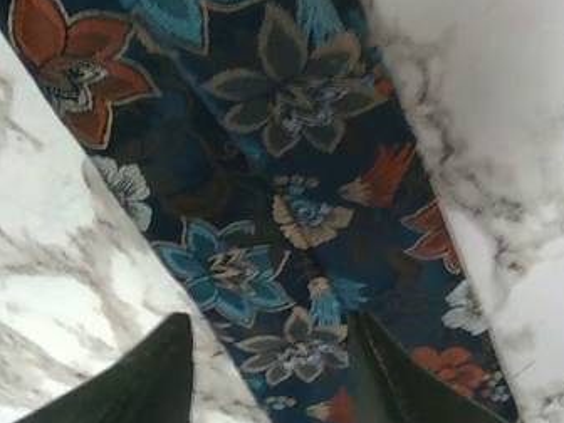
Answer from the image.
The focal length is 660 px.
The camera depth at the spot at (205, 64) is 13 centimeters.
From the camera's viewpoint, the closer of the spot at (553, 51) and the spot at (99, 363) is the spot at (553, 51).
Of the spot at (442, 279) and the spot at (148, 386), the one in front from the camera's view is the spot at (148, 386).
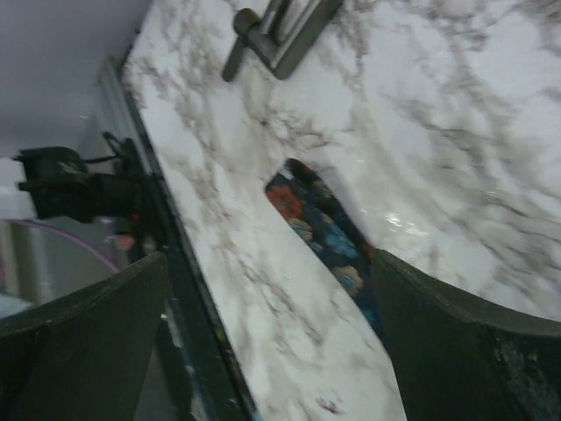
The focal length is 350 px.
The camera depth at the spot at (376, 357) is 27 centimeters.
From the camera's viewpoint, the closer of the spot at (488, 128) and the spot at (380, 296) is the spot at (380, 296).
Of the spot at (77, 184) and the spot at (464, 296), the one in front from the camera's view is the spot at (464, 296).
